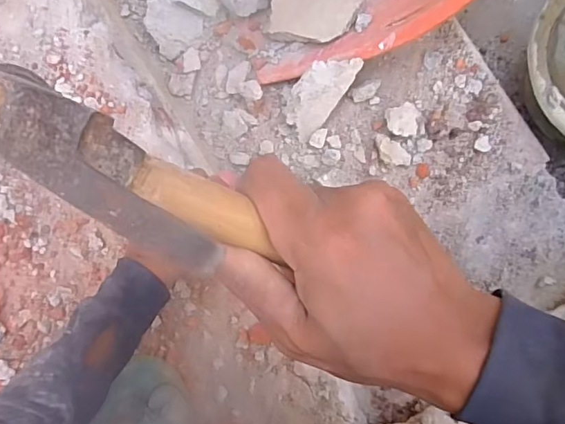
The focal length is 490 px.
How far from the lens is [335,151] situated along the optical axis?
0.62 m

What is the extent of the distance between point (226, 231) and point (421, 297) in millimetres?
84

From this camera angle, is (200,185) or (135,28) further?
(135,28)

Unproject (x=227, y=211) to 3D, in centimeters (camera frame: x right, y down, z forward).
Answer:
(-2.1, 0.0, 18.3)

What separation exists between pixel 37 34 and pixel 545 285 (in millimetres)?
637

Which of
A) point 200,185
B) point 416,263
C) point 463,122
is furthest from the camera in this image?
point 463,122

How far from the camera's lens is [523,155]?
2.003 feet

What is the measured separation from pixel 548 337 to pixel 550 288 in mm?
429

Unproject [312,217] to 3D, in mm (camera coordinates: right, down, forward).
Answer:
(11, 2, 185)

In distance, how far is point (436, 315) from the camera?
20.2cm

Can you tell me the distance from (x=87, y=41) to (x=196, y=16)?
17.2cm

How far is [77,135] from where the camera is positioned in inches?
4.91

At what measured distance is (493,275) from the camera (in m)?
0.62

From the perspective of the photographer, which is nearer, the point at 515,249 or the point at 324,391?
the point at 324,391

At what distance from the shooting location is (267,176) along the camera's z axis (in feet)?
0.64

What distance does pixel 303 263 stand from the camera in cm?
18.5

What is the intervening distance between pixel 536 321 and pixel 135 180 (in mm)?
172

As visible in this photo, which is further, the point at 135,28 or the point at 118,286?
the point at 135,28

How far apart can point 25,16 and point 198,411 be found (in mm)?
447

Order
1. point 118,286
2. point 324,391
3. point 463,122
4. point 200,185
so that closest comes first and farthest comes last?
point 200,185
point 118,286
point 324,391
point 463,122

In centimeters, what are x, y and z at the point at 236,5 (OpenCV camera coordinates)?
(-5.8, -26.1, 61.1)

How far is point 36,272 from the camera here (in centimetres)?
50.2

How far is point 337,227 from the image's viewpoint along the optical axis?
0.18 meters
